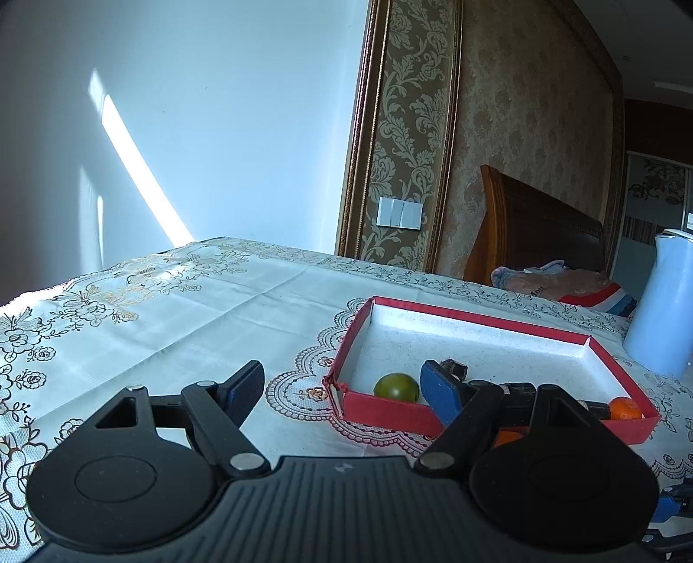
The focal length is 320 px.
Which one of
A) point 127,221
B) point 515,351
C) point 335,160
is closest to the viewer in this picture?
point 515,351

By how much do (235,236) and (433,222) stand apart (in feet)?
2.210

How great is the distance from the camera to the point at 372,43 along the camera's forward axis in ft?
2.538

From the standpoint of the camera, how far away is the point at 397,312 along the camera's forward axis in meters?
0.389

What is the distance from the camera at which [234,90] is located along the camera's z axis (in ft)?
2.423

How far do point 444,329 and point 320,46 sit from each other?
886 millimetres

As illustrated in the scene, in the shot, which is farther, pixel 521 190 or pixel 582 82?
pixel 582 82

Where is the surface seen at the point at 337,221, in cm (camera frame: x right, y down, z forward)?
(-1.5, -19.6, 93.7)

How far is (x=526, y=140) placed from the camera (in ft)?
4.283

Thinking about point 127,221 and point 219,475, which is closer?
point 219,475

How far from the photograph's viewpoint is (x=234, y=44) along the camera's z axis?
26.95 inches

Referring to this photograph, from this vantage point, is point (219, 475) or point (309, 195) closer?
point (219, 475)

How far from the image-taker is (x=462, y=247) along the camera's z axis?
128.6 centimetres

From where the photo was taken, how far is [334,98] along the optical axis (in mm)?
841

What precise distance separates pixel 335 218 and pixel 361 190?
0.375 feet

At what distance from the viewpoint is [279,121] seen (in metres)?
0.818

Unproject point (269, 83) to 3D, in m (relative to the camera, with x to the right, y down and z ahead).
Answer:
(-0.208, -0.580, 0.767)

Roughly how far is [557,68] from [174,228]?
218.9cm

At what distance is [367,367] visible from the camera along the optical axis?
30.4 cm

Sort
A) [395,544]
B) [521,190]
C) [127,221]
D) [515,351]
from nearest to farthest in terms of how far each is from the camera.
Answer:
[395,544], [515,351], [127,221], [521,190]

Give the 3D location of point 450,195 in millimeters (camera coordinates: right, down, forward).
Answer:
(415, -362, 1171)

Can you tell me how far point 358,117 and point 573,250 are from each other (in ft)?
5.362

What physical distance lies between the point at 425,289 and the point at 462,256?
0.810 m
